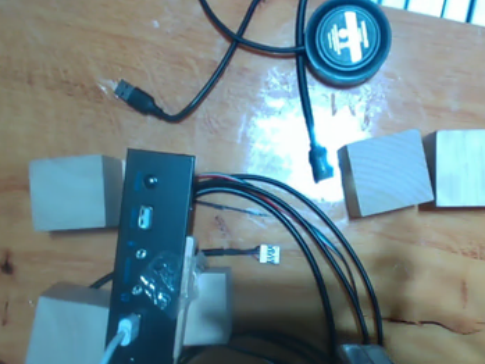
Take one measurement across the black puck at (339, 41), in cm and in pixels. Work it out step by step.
Real size ≈ 5.8 cm
Opposite edges: (306, 41), (391, 41)
Size in pixels = 391 − 306 = 85 px
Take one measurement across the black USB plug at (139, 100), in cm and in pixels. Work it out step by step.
Real size ≈ 3.4 cm
Opposite edges: (117, 87), (157, 110)
Size in pixels = √((157 − 117)² + (110 − 87)²) = 46 px
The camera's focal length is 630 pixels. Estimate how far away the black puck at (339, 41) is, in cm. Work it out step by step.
Depth = focal length × real size ÷ size in pixels = 630 × 5.8 ÷ 85 = 43.0 cm
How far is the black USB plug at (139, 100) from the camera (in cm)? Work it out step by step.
Depth = focal length × real size ÷ size in pixels = 630 × 3.4 ÷ 46 = 46.6 cm
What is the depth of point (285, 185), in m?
0.456
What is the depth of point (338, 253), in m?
0.457
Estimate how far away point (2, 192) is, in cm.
46.5
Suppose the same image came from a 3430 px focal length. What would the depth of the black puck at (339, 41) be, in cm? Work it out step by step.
Depth = focal length × real size ÷ size in pixels = 3430 × 5.8 ÷ 85 = 234.0 cm
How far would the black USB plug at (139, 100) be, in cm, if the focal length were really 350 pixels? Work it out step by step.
Depth = focal length × real size ÷ size in pixels = 350 × 3.4 ÷ 46 = 25.9 cm
